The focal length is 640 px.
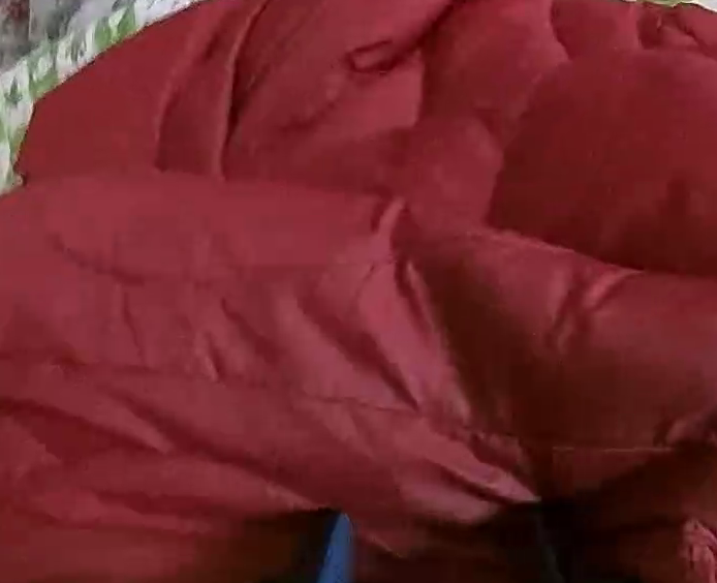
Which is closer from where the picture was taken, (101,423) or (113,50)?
(101,423)

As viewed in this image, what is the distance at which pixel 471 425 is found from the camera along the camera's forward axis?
0.335 ft

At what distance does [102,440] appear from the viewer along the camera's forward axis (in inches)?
4.71

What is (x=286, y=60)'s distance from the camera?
0.695 ft

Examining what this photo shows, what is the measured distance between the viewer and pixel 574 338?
0.093 m

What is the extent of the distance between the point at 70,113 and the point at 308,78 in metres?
0.140

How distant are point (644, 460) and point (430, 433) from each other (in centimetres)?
3.5

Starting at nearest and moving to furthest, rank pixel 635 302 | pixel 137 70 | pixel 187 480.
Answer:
pixel 635 302 < pixel 187 480 < pixel 137 70

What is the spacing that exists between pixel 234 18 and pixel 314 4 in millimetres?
61

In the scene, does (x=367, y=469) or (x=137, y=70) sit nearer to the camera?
(x=367, y=469)

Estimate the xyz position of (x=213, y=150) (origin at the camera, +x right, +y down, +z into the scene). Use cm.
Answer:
(-5.0, -4.8, 20.8)

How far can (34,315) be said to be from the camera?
132 mm

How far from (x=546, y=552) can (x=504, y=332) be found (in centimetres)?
3.6

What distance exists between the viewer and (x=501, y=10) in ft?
0.654

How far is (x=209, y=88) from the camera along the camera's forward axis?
9.13 inches

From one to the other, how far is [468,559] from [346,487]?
2.5cm

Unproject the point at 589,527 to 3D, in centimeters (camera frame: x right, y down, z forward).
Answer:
(3.7, 3.8, 9.2)

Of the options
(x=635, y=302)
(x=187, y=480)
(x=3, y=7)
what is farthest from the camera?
(x=3, y=7)

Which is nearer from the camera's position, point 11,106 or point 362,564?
point 362,564

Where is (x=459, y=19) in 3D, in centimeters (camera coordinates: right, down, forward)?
(3.2, -9.4, 20.2)

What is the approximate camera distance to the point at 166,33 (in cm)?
28.2

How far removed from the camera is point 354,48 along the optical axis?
205 millimetres
